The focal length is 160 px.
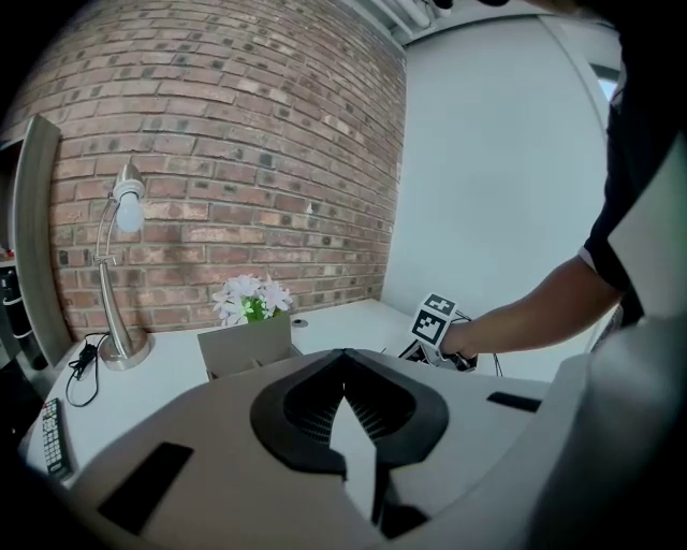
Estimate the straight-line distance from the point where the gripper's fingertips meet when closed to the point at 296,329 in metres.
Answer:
0.456

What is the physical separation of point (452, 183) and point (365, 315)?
0.746m

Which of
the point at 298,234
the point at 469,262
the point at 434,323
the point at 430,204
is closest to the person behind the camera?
the point at 434,323

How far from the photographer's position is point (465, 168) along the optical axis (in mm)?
562

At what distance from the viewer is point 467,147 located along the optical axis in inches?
20.86

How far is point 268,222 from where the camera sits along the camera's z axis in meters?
0.469

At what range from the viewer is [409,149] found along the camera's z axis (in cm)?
75.7

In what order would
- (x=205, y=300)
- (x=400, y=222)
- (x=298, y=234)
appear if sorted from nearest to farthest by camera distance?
(x=205, y=300)
(x=298, y=234)
(x=400, y=222)

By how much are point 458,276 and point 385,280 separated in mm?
406

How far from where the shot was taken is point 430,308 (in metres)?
0.266

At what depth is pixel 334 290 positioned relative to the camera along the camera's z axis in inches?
28.15

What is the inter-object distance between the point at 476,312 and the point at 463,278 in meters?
0.158

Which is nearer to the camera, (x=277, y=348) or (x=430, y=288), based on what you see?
(x=277, y=348)

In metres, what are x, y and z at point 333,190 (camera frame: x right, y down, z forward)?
(-0.029, -0.313, 0.581)

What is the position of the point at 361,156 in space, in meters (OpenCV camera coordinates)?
(0.088, -0.505, 0.614)

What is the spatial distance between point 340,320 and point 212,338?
48.1 cm

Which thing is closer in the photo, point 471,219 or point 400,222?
point 471,219

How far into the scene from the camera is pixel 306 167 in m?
0.488

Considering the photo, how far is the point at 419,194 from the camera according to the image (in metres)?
0.758

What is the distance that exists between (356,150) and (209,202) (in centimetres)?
58.7

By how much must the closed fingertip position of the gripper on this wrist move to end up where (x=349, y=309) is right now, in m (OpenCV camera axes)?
(0.031, 0.118, 0.617)

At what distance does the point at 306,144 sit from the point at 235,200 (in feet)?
0.993

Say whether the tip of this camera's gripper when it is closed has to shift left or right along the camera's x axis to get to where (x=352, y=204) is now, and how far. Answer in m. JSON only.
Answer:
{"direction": "right", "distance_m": 0.042}

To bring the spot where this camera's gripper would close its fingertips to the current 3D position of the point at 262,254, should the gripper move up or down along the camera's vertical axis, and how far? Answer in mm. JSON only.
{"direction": "up", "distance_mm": 112}

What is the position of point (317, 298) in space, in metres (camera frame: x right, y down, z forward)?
(-0.098, 0.107, 0.665)

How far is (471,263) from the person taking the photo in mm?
594

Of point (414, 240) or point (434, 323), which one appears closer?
point (434, 323)
